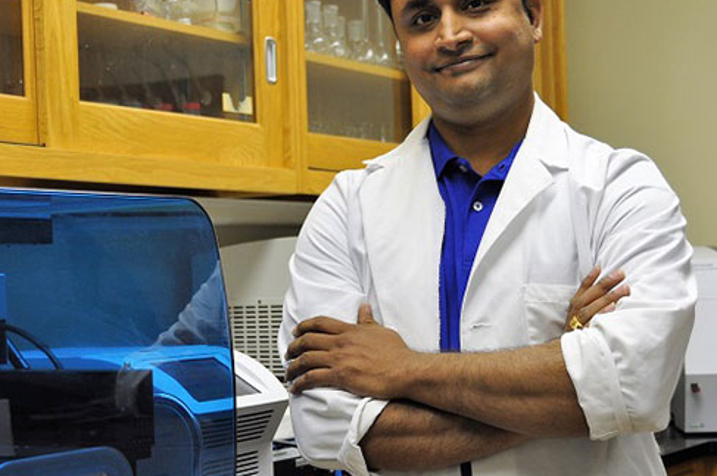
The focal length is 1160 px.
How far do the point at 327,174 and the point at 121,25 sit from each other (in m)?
0.54

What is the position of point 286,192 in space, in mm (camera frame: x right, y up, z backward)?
(-140, 89, -2257)

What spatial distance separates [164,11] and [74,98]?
0.36 meters

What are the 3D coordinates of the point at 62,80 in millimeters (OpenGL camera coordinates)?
(-469, 250, -1850)

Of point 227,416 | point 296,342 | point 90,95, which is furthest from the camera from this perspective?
point 90,95

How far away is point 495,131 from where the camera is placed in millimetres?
1689

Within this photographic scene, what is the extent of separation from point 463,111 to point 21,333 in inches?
29.6

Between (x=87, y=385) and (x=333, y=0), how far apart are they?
4.89 feet

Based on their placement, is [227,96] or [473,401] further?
[227,96]

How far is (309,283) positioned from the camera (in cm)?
165

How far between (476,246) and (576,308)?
17 cm

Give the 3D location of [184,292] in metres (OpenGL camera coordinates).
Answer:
(-0.20, -0.06, -1.34)

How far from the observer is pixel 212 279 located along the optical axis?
1368 mm

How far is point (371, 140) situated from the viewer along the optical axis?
2.54m

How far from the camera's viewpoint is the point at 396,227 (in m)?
1.63

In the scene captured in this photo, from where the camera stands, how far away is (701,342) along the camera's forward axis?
2661mm

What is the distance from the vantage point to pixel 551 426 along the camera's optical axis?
56.0 inches

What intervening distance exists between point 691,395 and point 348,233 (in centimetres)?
125

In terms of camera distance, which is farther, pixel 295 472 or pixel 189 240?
pixel 295 472

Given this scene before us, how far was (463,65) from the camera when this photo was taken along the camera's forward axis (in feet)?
5.29

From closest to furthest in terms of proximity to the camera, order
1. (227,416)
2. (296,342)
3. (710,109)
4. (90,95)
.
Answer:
(227,416)
(296,342)
(90,95)
(710,109)

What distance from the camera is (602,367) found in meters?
1.39

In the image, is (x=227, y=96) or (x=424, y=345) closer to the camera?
(x=424, y=345)
